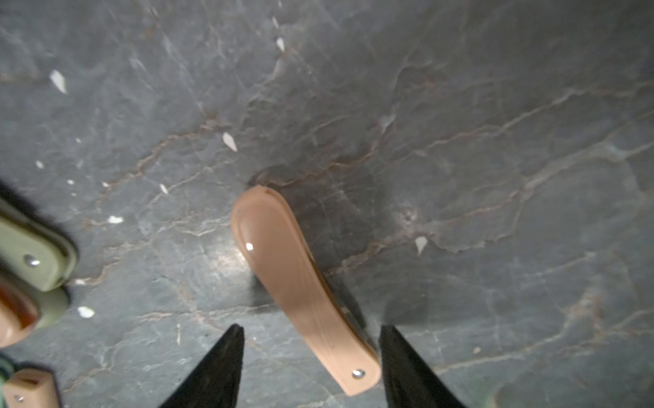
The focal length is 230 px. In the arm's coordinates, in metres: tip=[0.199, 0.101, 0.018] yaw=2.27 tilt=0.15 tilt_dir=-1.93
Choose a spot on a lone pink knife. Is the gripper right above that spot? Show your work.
Lone pink knife: pixel (294, 279)
Going straight down, the gripper lands at: (316, 334)
Error right in the picture ~ -0.009 m
Error up in the picture ~ 0.026 m
Picture right, in the arm's axes = (cos(yaw), sin(yaw)) = (cos(2.27), sin(2.27)) = (-0.644, 0.765)
Picture up, in the arm's axes = (-sin(yaw), cos(yaw)) = (-0.765, -0.644)
Move = error right * picture right + error up * picture up = -0.009 * (-0.644, 0.765) + 0.026 * (-0.765, -0.644) = (-0.014, -0.024) m
New position = tip + move = (0.199, 0.101) + (-0.014, -0.024) = (0.185, 0.077) m
Distance to move = sqrt((-0.014)**2 + (-0.024)**2) = 0.028 m
Lined up (within 0.02 m)? 0.028 >= 0.02, so no
